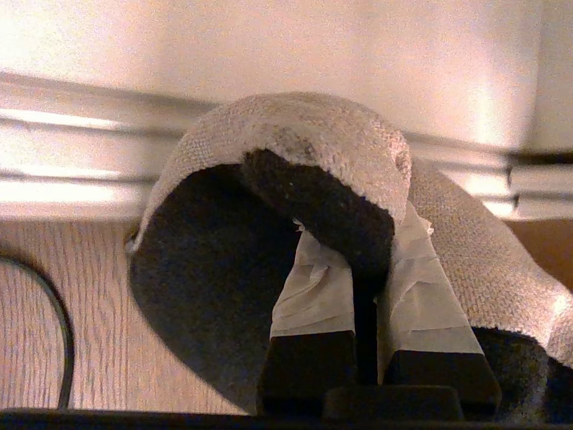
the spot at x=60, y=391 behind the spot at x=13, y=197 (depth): 6.9 centimetres.
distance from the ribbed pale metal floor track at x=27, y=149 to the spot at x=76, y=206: 6.5 centimetres.
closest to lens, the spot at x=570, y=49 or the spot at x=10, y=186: The spot at x=10, y=186.
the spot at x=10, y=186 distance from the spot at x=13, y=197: 1.1 centimetres.
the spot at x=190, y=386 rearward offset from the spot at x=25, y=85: 13.3 centimetres.
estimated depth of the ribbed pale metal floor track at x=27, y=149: 38.2 centimetres.
